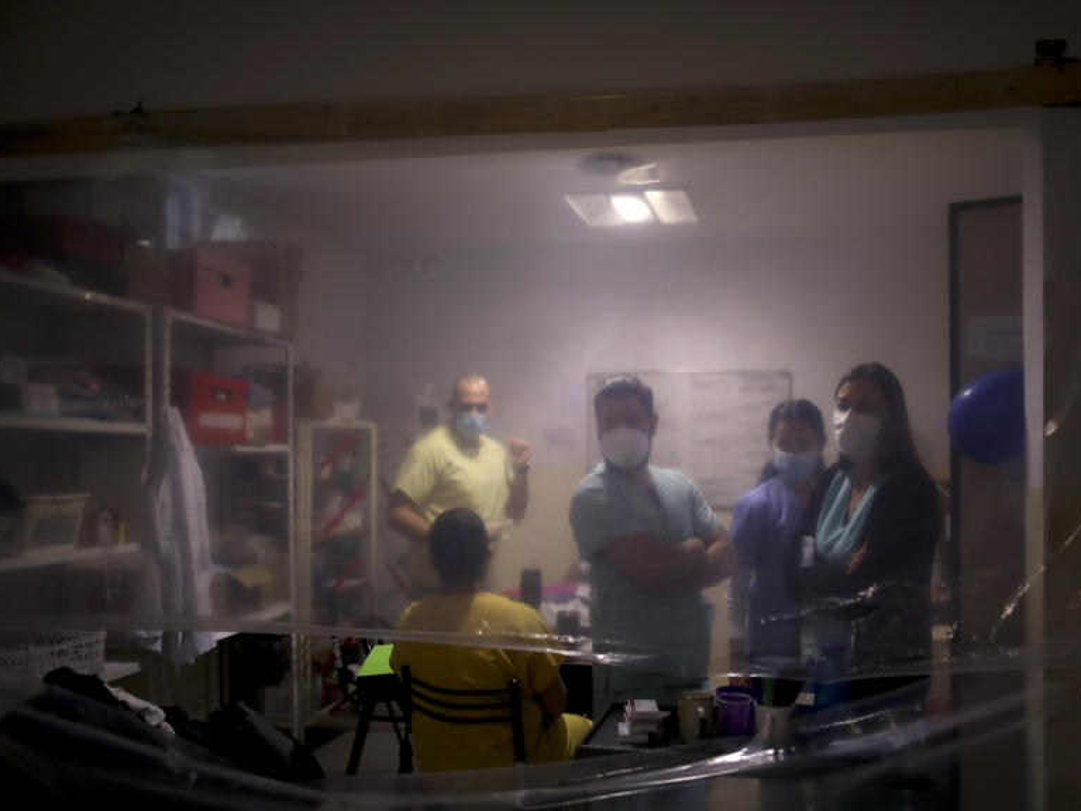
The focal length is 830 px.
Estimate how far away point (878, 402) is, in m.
2.051
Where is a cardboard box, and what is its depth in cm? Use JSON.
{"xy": [269, 275], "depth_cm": 221.7}
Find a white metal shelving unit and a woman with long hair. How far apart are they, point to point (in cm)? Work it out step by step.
White metal shelving unit: at (220, 460), depth ≈ 222.1 cm
Woman with long hair: at (873, 526), depth ≈ 204.8 cm
Difference in the image plane ≈ 170.2 cm
Depth difference = 222.1 − 204.8 = 17.3 cm
Straight-line distance = √(difference in the image plane² + depth difference²) = √(170.2² + 17.3²) = 171.1 cm
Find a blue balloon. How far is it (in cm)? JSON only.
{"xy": [990, 418], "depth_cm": 201.2}
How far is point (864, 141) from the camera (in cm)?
204.4
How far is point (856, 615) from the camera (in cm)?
204.6
